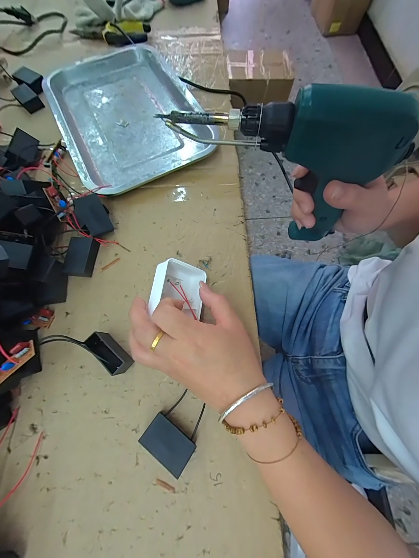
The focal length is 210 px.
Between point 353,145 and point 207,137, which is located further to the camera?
point 207,137

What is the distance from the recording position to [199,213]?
0.961ft

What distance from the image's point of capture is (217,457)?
0.204m

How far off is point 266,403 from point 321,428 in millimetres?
233

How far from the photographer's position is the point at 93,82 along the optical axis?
1.274 ft

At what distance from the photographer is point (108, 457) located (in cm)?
20.5

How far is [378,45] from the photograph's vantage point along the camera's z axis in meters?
1.729

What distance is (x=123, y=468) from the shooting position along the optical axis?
0.202 meters

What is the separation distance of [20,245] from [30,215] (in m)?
0.039

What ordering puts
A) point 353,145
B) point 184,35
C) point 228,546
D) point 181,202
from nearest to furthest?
point 353,145 < point 228,546 < point 181,202 < point 184,35

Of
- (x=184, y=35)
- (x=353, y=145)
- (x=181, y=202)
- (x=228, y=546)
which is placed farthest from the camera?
(x=184, y=35)

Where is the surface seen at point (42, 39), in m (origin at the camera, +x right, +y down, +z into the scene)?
(-0.347, -0.500, 0.433)

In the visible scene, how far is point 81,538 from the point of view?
187mm

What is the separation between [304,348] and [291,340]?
0.119 ft

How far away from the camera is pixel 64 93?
37.9 cm

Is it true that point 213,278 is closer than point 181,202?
Yes

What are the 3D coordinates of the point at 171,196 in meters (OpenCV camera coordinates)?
(-0.055, -0.119, 0.301)

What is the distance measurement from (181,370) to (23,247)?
211 millimetres

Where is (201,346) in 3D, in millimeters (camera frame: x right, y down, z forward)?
(-7, 55, 170)

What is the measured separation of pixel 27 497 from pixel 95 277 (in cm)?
22.2

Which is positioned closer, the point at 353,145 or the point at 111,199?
the point at 353,145

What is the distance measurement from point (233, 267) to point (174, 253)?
80mm

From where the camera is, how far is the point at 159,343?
0.174m
